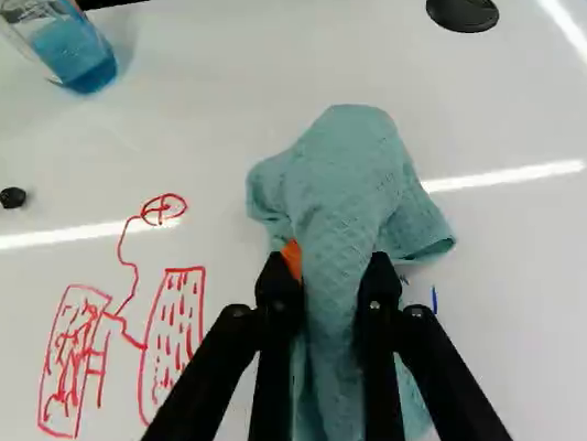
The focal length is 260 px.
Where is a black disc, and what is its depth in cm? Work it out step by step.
Pixel: (462, 9)
Endpoints: (426, 10), (498, 10)
Apparent size = 498 - 426 = 72 px
Actual size ~ 9.0 cm
Depth = focal length * actual size / apparent size = 260 * 9.0 / 72 = 32.5 cm
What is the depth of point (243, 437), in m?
0.161
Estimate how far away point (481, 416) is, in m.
0.083
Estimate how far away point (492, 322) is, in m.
0.187
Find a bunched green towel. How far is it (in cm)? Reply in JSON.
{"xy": [348, 175], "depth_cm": 13.2}
